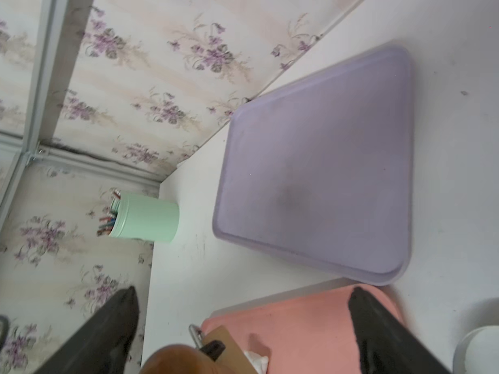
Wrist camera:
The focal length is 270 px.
The gripper's remaining advance to be level with the purple tray at x=316, y=184 is 267 mm.
The pink tray at x=300, y=330 lies ahead of the gripper tips, along the gripper axis, by 154 mm.
The off-center distance of the purple tray at x=316, y=184 from the gripper centerline is 111 mm to the right.
In the tool frame, the up-or-down offset from the tool line to the pink tray at x=300, y=330 is 261 mm down.
Measured sideways from the fingers, the position of the pink tray at x=300, y=330 is 79 mm to the right.
